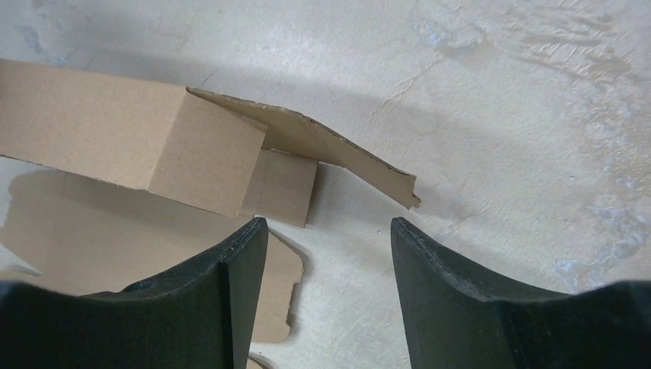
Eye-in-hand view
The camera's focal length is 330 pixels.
The left/right displacement of the brown cardboard paper box at (x=177, y=157) relative to the tool tip is 6cm to the left.
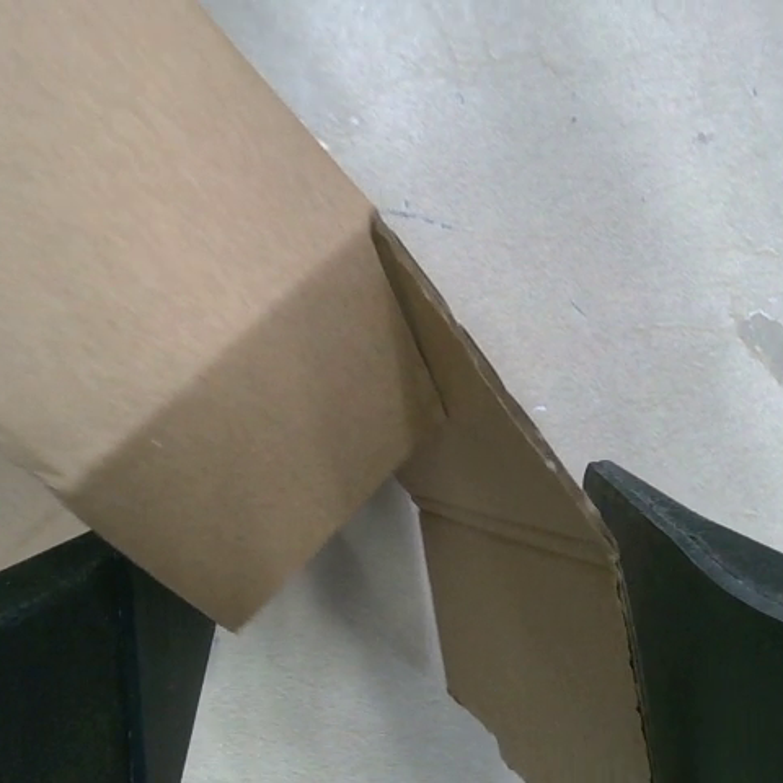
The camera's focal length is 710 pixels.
The left/right displacement of the brown cardboard paper box at (x=35, y=172) relative to the tool tip is 4cm to the left.
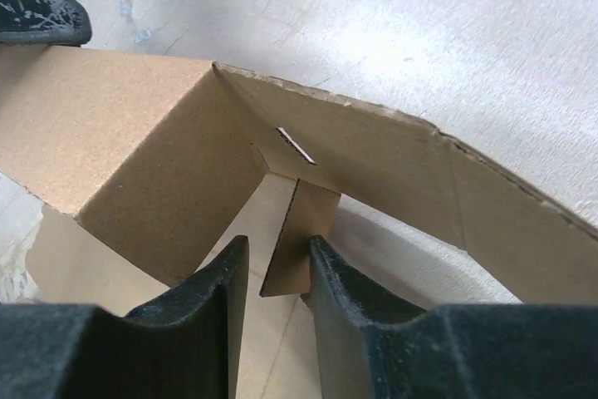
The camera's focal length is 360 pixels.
The left/right displacement of the cardboard at (x=141, y=137) relative to the tool tip is 4cm to the left.
